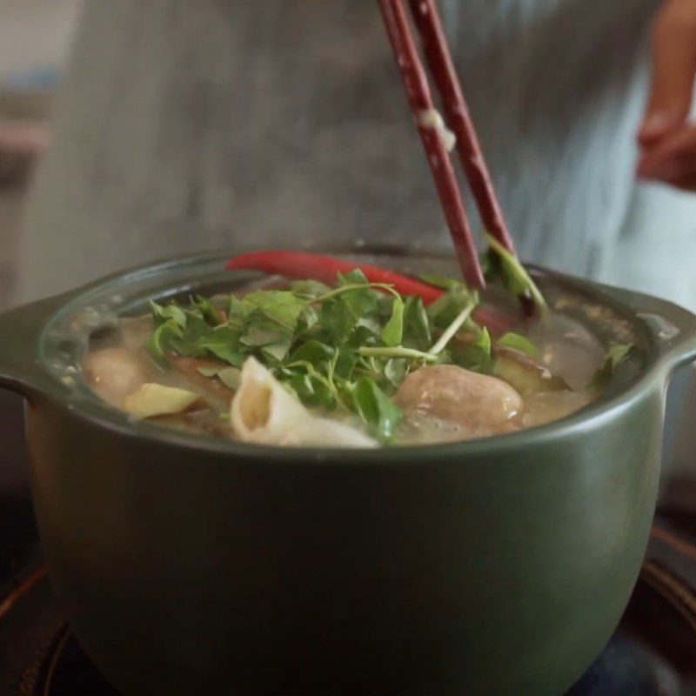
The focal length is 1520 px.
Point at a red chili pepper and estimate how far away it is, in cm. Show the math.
Location: (335, 267)
Edges: (230, 259), (512, 322)
Apparent span = √((512 - 230)² + (322 - 259)²) = 289 px
Physical span ≈ 10.0 cm
Distance from the camera = focal length · physical span / apparent span = 1520 · 10.0 / 289 = 52.6 cm
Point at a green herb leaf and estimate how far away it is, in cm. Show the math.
Location: (515, 274)
Edges: (485, 235), (544, 310)
Apparent span = √((544 - 485)² + (310 - 235)²) = 95 px
Physical span ≈ 3.2 cm
Distance from the camera = focal length · physical span / apparent span = 1520 · 3.2 / 95 = 51.2 cm
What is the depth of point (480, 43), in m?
0.661
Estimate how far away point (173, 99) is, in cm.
68.4
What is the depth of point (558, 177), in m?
0.699
